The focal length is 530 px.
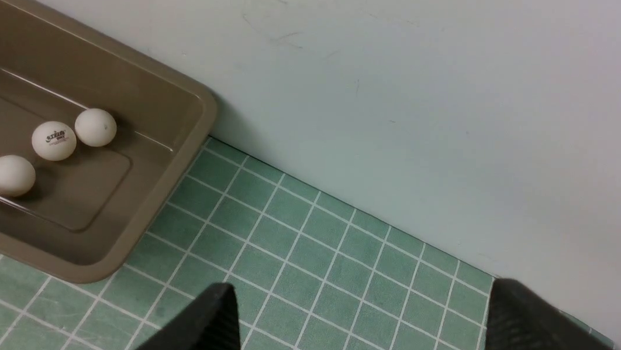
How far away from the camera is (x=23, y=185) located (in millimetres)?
526

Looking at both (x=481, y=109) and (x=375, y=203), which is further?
(x=375, y=203)

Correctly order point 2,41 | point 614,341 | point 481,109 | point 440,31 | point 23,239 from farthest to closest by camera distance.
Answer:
point 614,341, point 2,41, point 23,239, point 481,109, point 440,31

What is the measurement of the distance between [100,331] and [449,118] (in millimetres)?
374

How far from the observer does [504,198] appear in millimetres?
522

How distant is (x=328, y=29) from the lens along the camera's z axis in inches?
17.42

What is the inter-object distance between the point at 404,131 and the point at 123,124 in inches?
12.49

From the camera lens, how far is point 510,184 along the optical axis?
0.50 m

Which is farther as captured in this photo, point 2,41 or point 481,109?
point 2,41

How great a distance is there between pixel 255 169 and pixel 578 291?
40.4 centimetres

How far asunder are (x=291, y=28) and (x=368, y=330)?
1.061 ft

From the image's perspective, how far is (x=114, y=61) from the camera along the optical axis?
0.55 metres

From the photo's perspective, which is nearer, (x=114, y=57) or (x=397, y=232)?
(x=114, y=57)

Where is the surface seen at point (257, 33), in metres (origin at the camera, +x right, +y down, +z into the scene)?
(-0.047, -0.126, 0.477)

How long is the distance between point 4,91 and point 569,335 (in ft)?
2.09

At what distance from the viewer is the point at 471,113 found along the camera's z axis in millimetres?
452

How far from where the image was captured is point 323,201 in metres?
0.63

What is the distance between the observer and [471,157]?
0.49 m

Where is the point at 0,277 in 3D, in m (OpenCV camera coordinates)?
(-0.283, 0.094, 0.506)

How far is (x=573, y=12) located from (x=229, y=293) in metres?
0.33

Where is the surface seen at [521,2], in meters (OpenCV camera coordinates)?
(0.143, -0.117, 0.354)

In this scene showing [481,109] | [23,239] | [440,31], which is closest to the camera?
[440,31]

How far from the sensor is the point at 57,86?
604 mm
